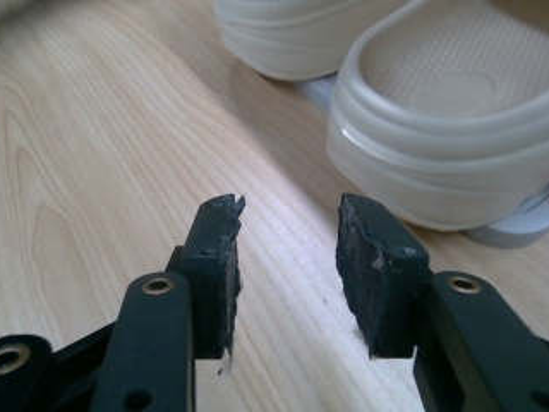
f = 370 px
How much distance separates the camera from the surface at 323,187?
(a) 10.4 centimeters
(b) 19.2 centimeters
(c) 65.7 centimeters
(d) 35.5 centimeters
b

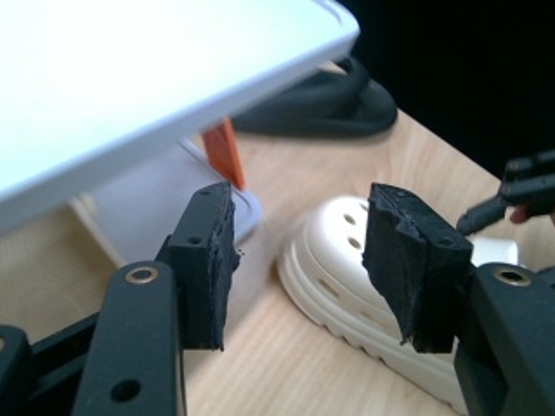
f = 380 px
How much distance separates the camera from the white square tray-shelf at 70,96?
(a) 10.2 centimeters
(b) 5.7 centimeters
a

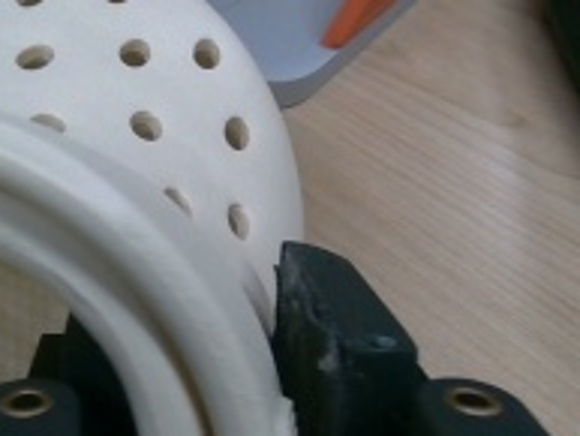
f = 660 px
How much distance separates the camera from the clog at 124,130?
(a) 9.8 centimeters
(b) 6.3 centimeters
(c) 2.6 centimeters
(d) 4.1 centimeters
a

